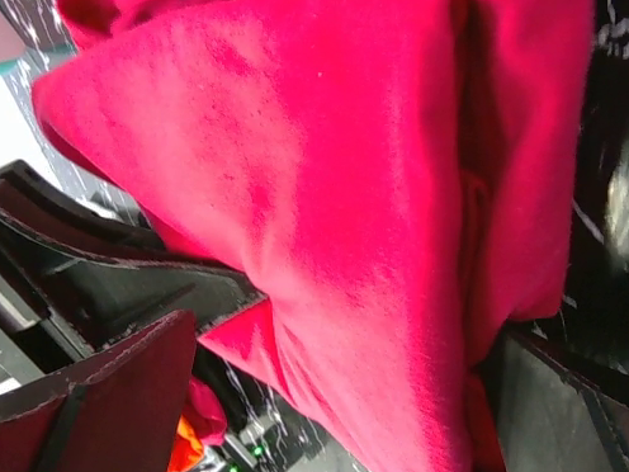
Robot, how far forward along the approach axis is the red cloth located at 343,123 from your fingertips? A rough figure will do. About 1 cm
